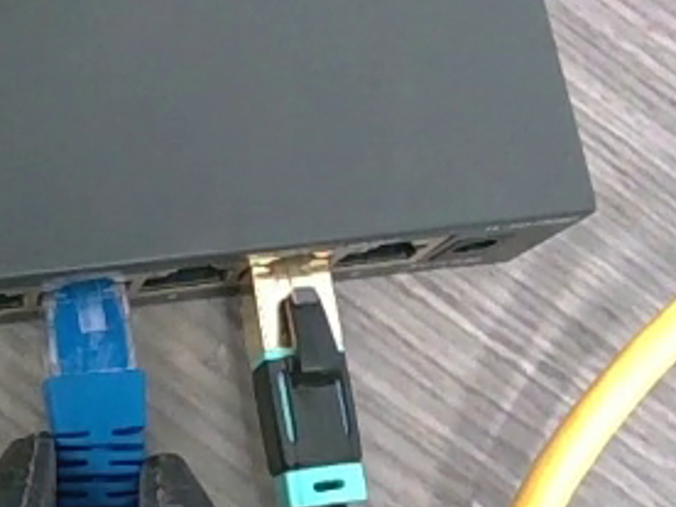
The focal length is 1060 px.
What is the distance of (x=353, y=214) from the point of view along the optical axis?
0.147 m

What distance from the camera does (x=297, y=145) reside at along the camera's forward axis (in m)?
0.146

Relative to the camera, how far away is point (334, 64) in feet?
0.497

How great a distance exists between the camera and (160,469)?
0.126 meters

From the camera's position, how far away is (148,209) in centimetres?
13.6

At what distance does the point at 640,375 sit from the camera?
15.6cm

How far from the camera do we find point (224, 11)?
0.486 feet

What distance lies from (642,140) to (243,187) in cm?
8.5

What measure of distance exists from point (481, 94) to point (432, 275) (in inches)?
1.26

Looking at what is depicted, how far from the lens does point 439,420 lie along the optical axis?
6.68 inches

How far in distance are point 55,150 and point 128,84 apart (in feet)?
0.045

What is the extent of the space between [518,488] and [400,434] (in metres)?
0.020

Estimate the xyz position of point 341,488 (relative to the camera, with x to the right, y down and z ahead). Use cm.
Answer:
(0.0, 3.2, 14.3)

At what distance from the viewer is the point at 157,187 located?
13.8cm

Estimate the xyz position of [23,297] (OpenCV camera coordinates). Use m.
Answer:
(-0.042, 0.006, 0.136)

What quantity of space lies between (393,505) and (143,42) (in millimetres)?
77

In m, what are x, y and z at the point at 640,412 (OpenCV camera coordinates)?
(0.047, 0.026, 0.182)
